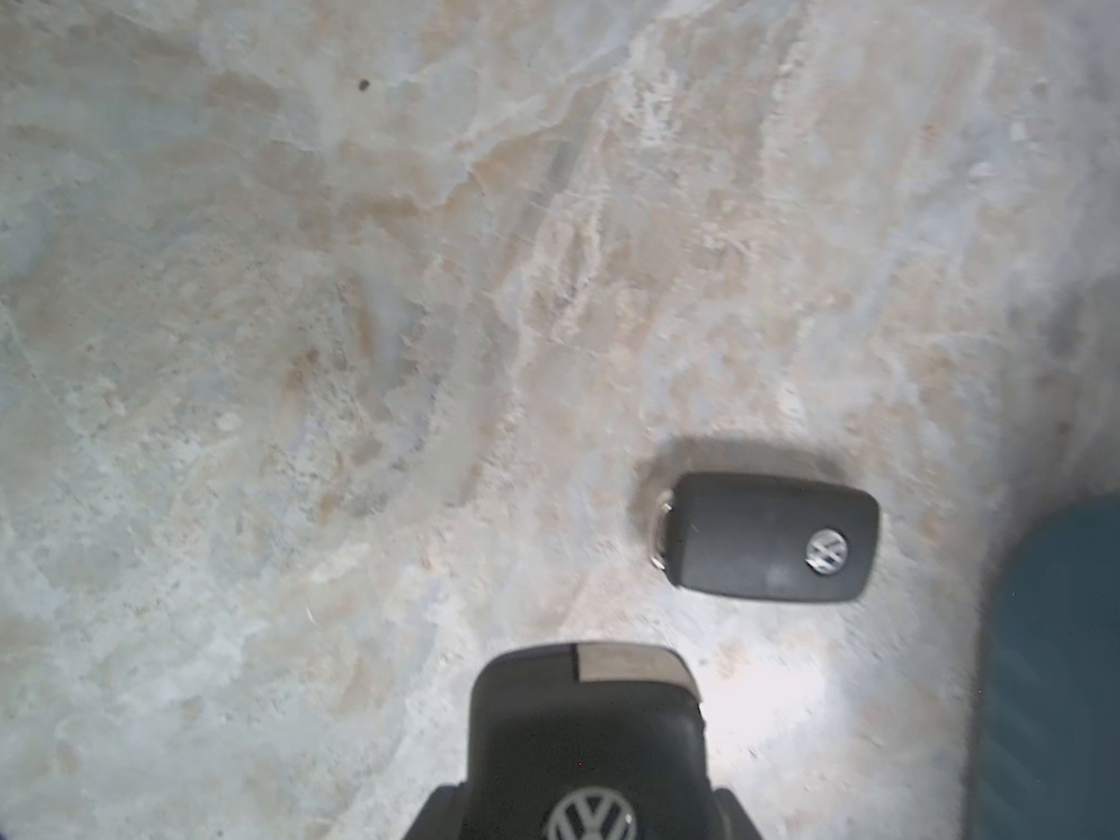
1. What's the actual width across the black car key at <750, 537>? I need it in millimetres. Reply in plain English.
The true width of the black car key at <750, 537> is 33 mm.
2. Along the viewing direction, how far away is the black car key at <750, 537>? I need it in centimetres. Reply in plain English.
The z-distance from the camera to the black car key at <750, 537> is 16.9 cm.
